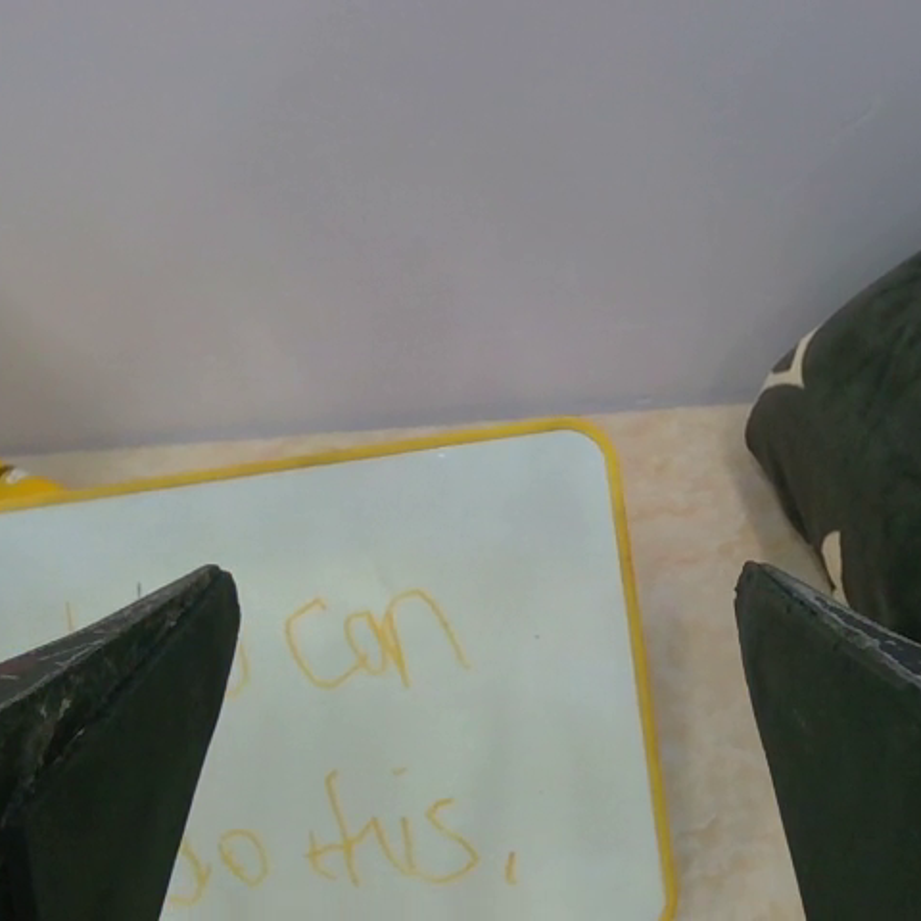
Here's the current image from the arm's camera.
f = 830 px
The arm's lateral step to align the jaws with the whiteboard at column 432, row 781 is 3.5 cm to the left.
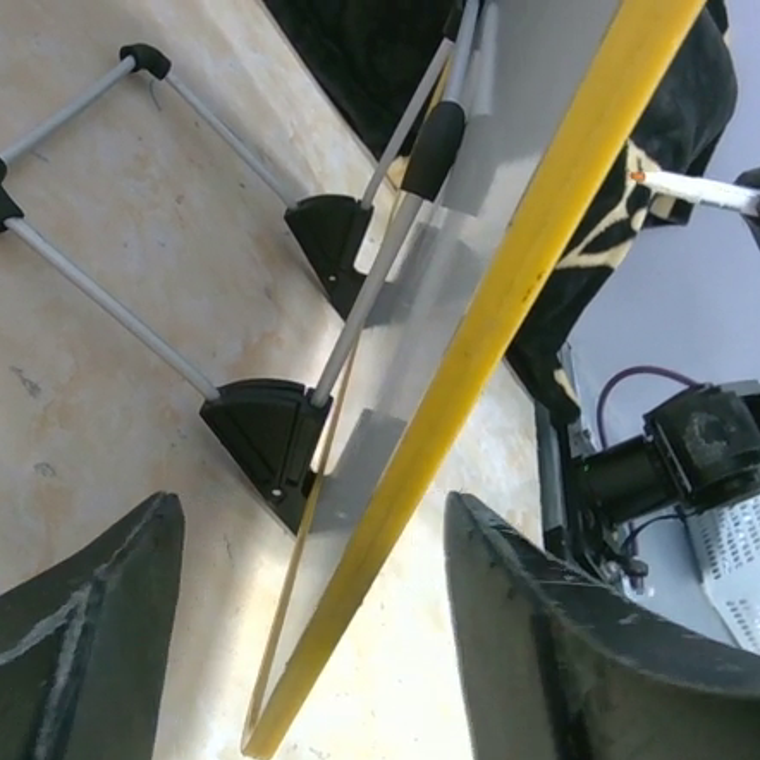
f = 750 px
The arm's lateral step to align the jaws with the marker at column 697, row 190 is 16.0 cm to the right.
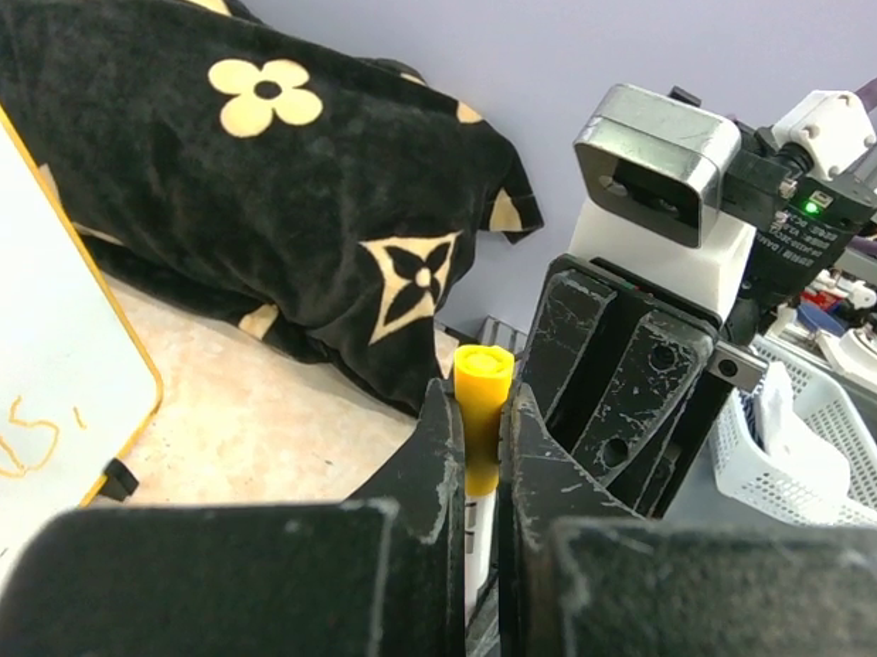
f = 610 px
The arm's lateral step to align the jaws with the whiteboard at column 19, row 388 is 29.8 cm to the left.
